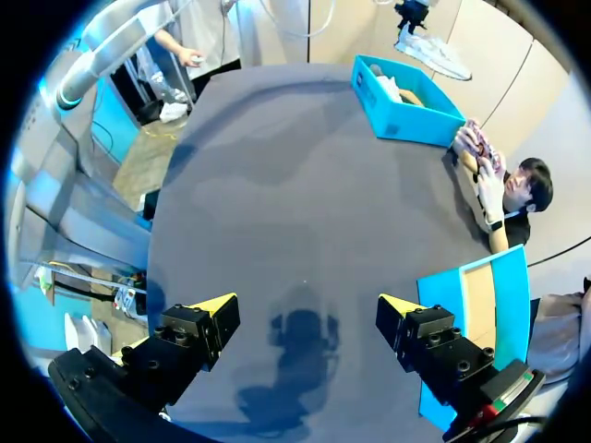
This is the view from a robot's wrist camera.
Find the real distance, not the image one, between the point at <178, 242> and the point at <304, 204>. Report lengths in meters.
About 0.314 m

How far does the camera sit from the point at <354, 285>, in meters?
About 0.369 m

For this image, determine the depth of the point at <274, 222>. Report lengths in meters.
About 0.411 m

